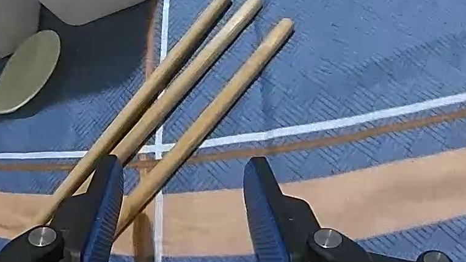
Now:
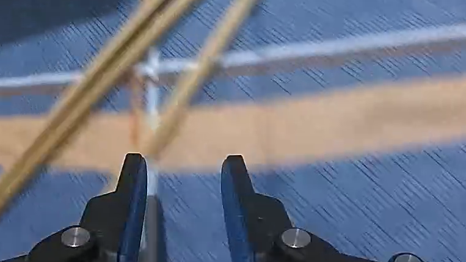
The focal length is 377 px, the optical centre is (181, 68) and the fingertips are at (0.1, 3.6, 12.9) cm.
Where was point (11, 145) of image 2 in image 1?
[20, 220]
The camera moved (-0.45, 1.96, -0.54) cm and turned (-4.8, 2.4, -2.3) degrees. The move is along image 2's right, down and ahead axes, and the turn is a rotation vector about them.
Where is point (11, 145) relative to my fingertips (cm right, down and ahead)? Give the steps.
Match in image 1: (20, 220)
Lens distortion: too large to triangulate
Depth ≈ 16.5 cm
Right of the camera ≈ -8.1 cm
Down from the camera ≈ 3.7 cm
Offset = (right, down, depth) − fingertips = (-8.1, 3.7, 16.5) − (0.1, 3.6, 12.9) = (-8.2, 0.1, 3.6) cm
Would closing now pinch that exact spot? no
